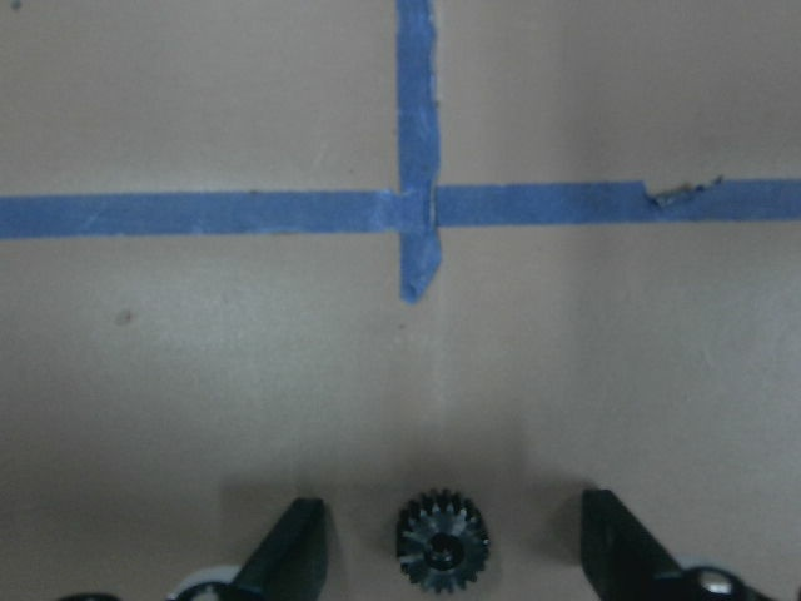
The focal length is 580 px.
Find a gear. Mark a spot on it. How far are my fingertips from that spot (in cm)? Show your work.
Where the fingertips would meet: at (448, 510), depth ≈ 16.0 cm
Gear: at (443, 541), depth ≈ 13.9 cm
Forward = object depth − fingertip depth = 13.9 − 16.0 = -2.1 cm
Right of the fingertips ≈ -0.3 cm
Down from the fingertips ≈ 0.0 cm
Distance = √(forward² + right² + down²) = √((-2.1)² + (-0.3)² + 0.0²) = 2.1 cm
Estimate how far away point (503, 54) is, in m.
0.138
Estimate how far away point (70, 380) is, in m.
0.140
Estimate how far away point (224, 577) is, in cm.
14.5
